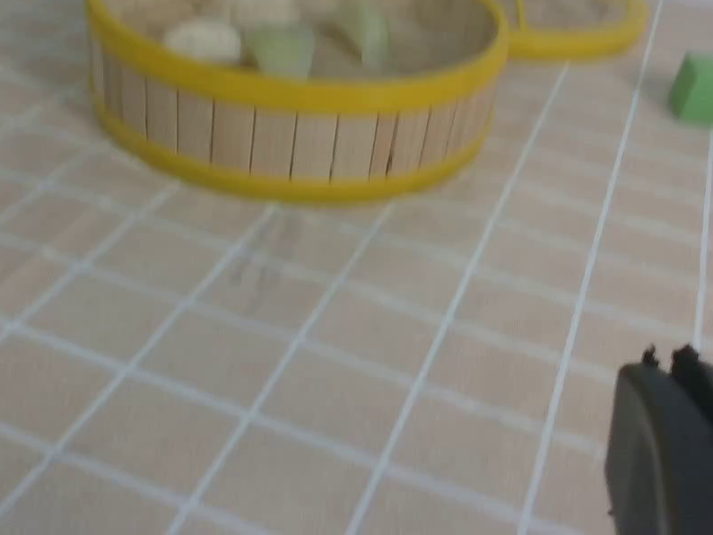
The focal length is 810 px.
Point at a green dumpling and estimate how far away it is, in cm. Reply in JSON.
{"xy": [280, 44], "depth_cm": 41.1}
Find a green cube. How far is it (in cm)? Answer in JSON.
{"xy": [710, 92], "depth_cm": 48.9}
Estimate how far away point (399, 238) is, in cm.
37.2
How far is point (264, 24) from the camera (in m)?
0.427
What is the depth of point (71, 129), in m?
0.418
